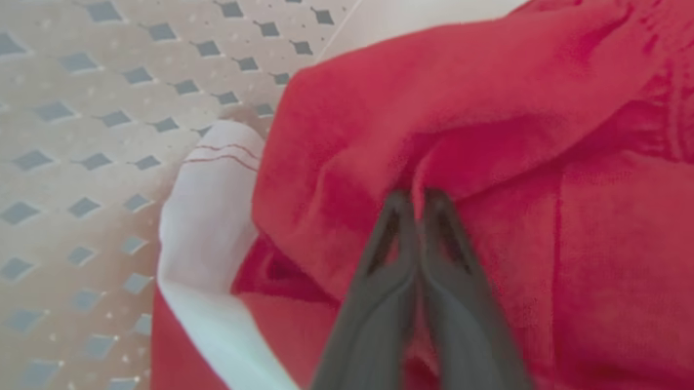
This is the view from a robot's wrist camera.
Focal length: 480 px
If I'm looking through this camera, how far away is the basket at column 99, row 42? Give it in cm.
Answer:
11.6 centimeters
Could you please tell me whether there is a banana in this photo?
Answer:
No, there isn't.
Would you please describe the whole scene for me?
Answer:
A dark grey two-fingered gripper is at a piece of red fabric with white parts. The fabric lies in loose folds against a beige surface perforated with rows of diamond-shaped holes.
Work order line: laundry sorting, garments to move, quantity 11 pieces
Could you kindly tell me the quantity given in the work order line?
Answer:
11 pieces
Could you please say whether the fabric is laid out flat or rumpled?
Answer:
It is rumpled.
